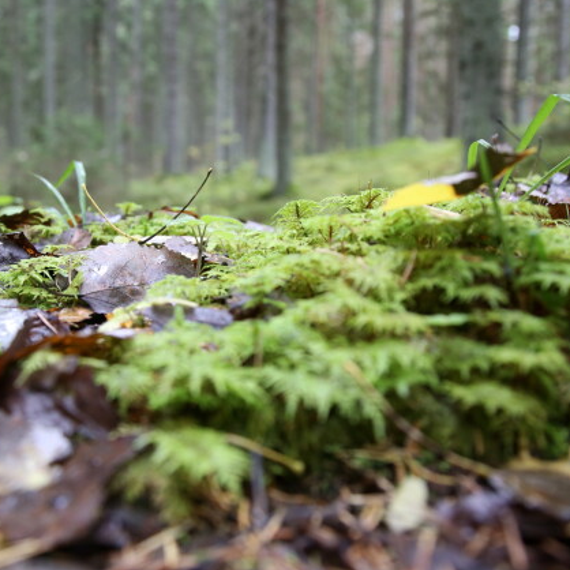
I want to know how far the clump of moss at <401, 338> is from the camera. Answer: 25 cm
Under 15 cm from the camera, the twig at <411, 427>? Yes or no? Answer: no
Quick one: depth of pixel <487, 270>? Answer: 27 cm
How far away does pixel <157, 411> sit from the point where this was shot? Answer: 23 cm
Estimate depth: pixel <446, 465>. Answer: 22 cm
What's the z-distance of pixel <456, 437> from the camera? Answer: 22 cm
